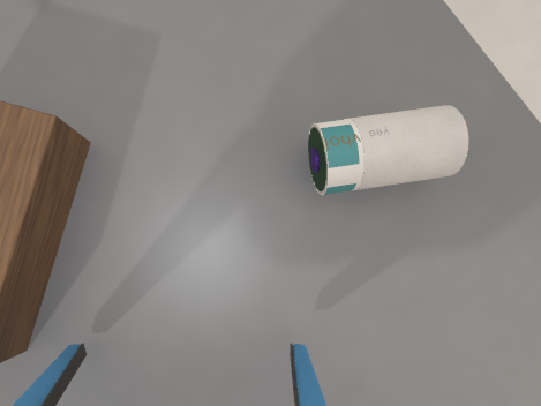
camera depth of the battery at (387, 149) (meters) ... 0.124
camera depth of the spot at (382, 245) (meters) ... 0.145
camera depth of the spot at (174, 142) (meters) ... 0.143
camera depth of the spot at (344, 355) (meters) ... 0.137
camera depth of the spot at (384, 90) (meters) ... 0.155
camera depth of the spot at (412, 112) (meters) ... 0.131
